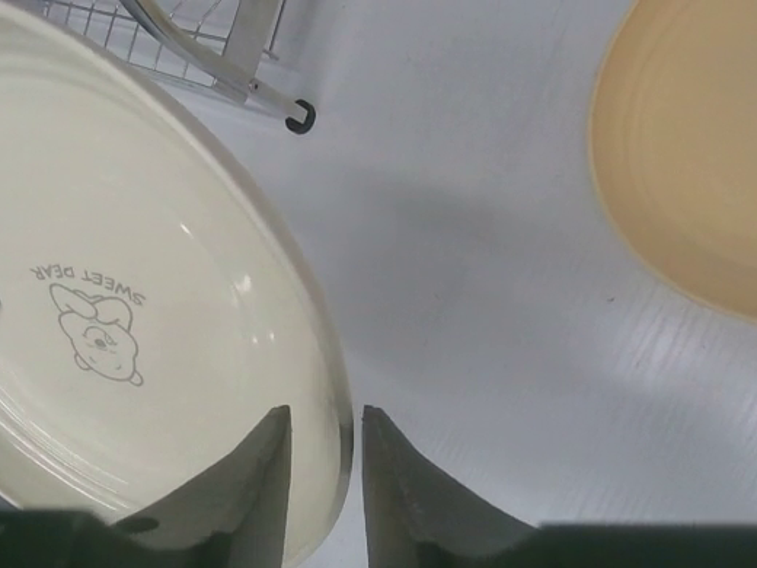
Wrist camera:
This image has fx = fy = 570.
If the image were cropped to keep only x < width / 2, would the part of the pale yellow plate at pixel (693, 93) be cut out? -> yes
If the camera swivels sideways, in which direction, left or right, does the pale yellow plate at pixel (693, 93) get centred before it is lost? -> right
